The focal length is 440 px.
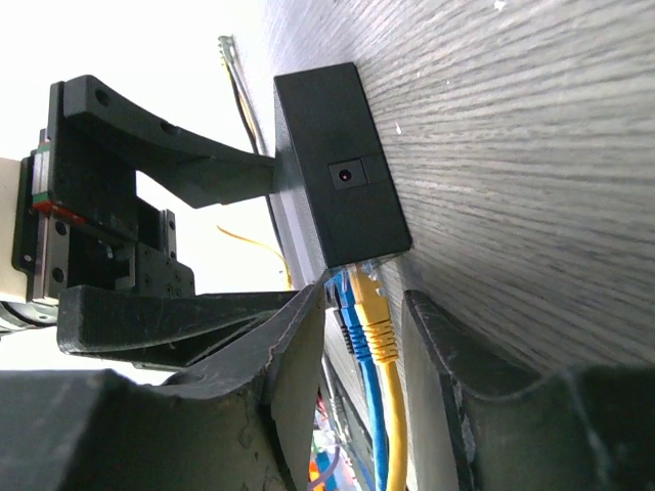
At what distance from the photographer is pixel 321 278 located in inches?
5.96

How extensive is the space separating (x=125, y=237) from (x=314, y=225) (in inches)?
4.72

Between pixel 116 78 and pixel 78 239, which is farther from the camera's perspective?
pixel 116 78

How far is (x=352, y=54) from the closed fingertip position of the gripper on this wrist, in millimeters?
83

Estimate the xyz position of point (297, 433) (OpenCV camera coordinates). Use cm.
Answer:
(-0.6, 4.1, 9.8)

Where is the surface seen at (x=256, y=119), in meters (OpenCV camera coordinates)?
(-0.085, -0.153, 0.546)

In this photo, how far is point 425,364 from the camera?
0.081 meters

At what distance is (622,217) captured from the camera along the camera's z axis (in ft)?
0.191

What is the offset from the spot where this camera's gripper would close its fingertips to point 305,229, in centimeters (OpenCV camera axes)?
(-1.8, -2.3, 1.2)

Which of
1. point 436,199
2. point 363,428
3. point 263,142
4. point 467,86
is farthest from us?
point 263,142

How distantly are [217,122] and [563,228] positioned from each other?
719mm

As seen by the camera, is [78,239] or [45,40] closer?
[78,239]

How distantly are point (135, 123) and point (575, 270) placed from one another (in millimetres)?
201

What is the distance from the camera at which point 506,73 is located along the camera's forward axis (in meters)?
0.075

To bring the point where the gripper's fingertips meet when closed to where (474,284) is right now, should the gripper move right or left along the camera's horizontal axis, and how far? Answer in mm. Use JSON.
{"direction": "right", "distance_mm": 26}

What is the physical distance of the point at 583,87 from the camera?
0.059 meters

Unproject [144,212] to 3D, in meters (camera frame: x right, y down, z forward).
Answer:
(-0.103, -0.019, 0.262)

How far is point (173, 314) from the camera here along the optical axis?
19.1cm

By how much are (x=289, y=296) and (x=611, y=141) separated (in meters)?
0.176

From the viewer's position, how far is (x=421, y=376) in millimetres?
85

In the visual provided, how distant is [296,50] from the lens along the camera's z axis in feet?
0.772

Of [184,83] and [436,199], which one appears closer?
[436,199]

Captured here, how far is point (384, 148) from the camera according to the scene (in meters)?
0.144

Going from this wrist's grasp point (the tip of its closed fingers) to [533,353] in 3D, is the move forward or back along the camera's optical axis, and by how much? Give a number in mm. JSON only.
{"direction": "back", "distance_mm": 60}

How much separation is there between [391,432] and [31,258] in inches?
5.89

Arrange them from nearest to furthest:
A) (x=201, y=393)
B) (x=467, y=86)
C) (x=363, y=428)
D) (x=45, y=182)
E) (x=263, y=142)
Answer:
(x=201, y=393) < (x=467, y=86) < (x=45, y=182) < (x=363, y=428) < (x=263, y=142)

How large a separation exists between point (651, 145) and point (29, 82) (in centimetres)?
79.7
